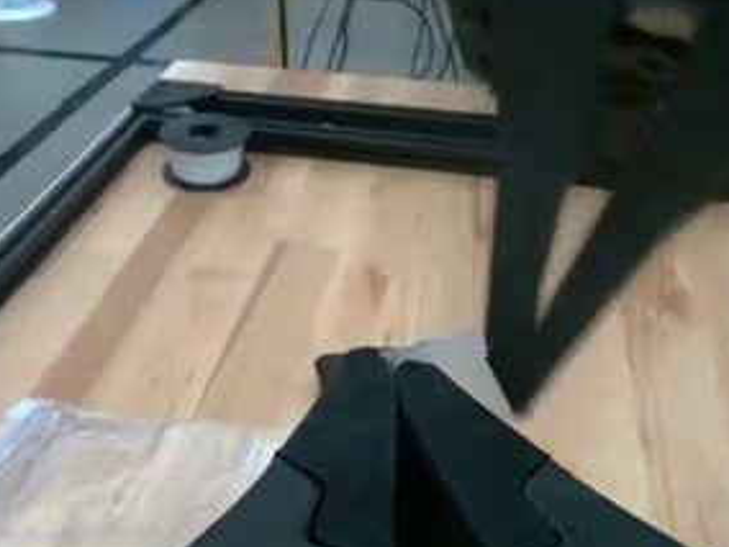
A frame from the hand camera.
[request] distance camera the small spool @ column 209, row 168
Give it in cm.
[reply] 61.6
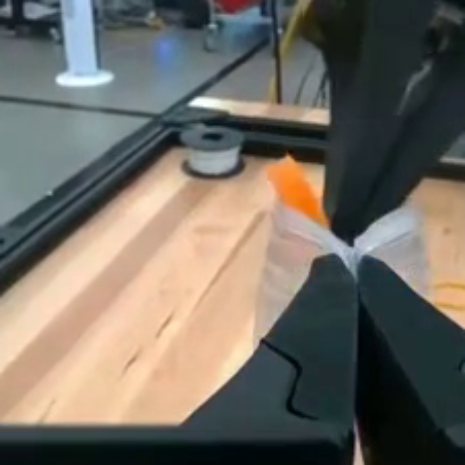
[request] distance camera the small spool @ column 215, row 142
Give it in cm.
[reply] 70.6
